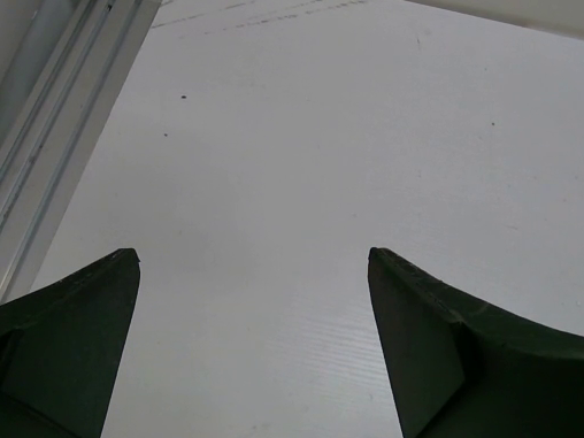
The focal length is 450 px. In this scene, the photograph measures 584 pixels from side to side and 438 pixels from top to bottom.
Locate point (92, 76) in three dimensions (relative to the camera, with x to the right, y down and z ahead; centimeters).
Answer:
(-21.0, -15.0, 45.8)

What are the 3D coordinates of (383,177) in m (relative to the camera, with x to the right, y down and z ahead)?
(0.086, -0.039, 0.431)

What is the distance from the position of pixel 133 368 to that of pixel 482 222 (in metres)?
0.33

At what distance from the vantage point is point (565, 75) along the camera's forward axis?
0.52 metres

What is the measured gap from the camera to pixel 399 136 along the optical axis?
45.4 cm

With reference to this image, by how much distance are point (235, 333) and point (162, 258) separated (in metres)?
0.09

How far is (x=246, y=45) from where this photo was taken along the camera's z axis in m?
0.48

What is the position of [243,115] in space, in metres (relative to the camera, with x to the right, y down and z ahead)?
(-0.049, -0.102, 0.440)

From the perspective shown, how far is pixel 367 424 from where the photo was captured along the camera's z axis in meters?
0.34

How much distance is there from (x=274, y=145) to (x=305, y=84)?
0.08 m

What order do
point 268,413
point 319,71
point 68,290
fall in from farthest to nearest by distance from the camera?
point 319,71 → point 268,413 → point 68,290

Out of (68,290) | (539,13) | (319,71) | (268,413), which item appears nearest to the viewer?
(68,290)

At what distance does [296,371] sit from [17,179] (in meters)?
0.31

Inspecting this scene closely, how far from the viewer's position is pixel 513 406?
63 millimetres

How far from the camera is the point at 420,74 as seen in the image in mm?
491

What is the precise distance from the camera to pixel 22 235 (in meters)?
0.38

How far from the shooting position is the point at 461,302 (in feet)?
0.32

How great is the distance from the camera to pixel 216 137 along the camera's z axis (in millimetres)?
426

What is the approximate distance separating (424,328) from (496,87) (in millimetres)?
474

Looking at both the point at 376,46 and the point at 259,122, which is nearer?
the point at 259,122

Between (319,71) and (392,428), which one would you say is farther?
(319,71)

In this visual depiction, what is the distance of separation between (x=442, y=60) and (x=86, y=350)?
19.60 inches

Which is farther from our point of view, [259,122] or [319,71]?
[319,71]
